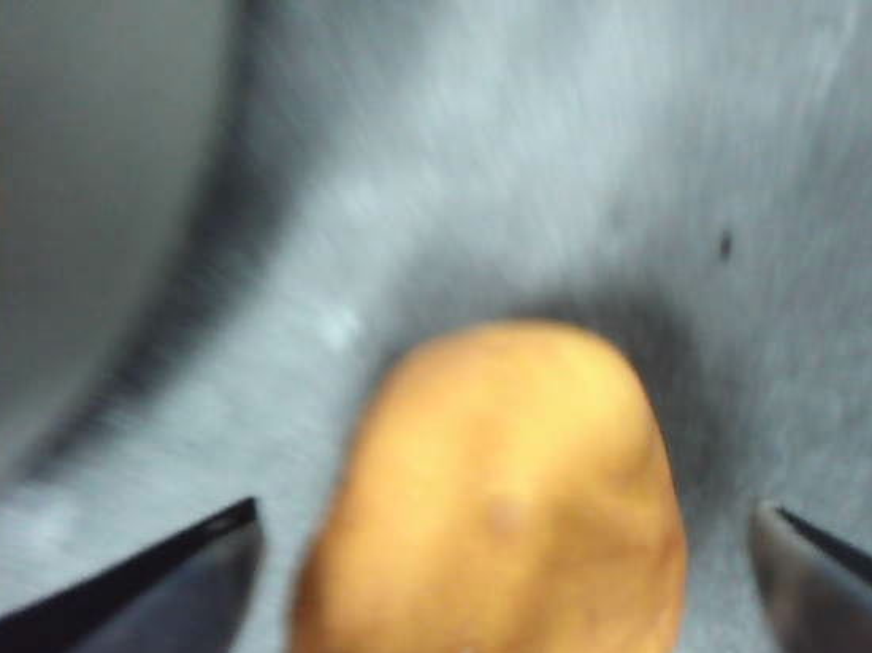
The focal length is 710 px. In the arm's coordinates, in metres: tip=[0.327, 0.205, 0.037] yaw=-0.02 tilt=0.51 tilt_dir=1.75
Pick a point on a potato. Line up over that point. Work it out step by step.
Potato: pixel (497, 538)
Where the gripper would land: (506, 516)
Gap right in the image ≈ 0.002 m
Gap up in the image ≈ 0.000 m
Image right, in the arm's axes = (cos(yaw), sin(yaw)) = (cos(-0.02), sin(-0.02)) = (1.000, -0.020)
Image up, in the arm's axes = (-sin(yaw), cos(yaw)) = (0.020, 1.000)
Move = gap right × image right + gap up × image up = 0.002 × (1.000, -0.020) + 0.000 × (0.020, 1.000) = (0.002, 0.000) m
New position = tip + move = (0.327, 0.205) + (0.002, 0.000) = (0.329, 0.205) m
Distance to move = √(0.002² + 0.000²) = 0.002 m
Lined up before moving (within 0.02 m)? 0.002 < 0.02, so yes
